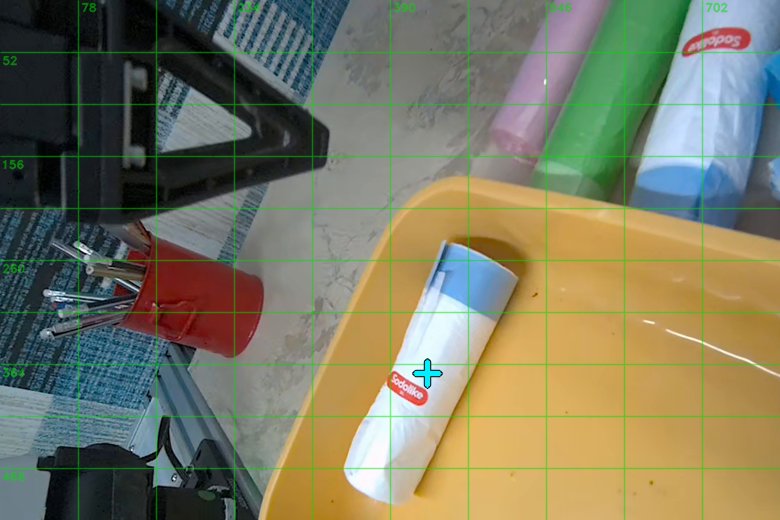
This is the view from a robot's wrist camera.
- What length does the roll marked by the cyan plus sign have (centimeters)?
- 14.7 cm
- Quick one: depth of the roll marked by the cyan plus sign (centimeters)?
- 28.4 cm
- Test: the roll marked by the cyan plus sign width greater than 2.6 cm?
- Yes
